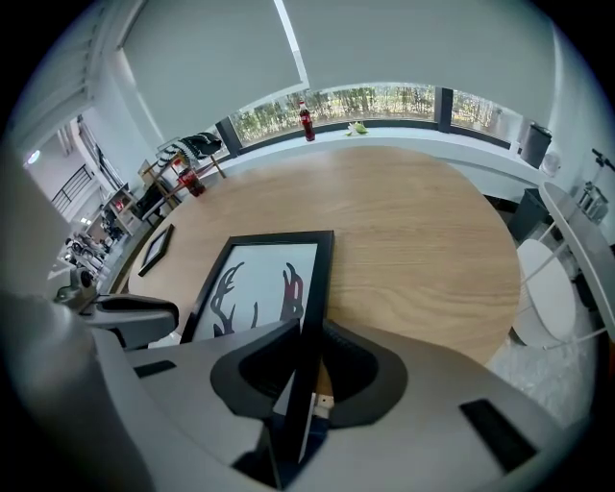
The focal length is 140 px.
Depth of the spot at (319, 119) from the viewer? 90.7 centimetres
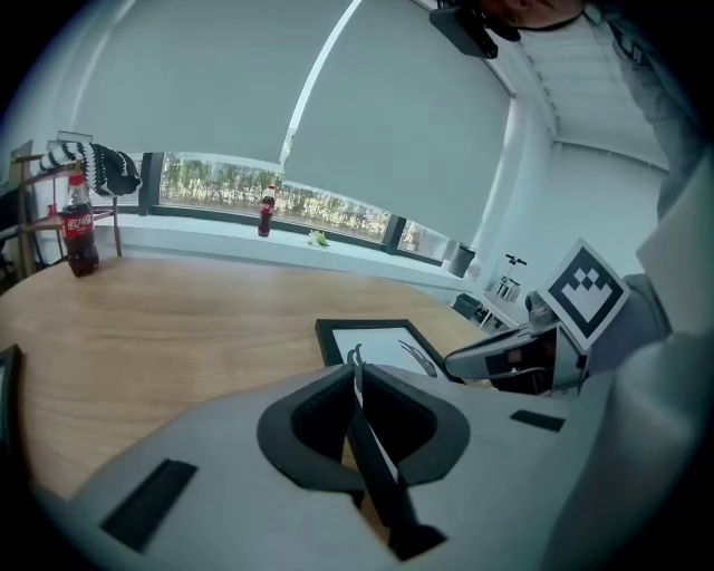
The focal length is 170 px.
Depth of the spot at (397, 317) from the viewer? 29.2 centimetres
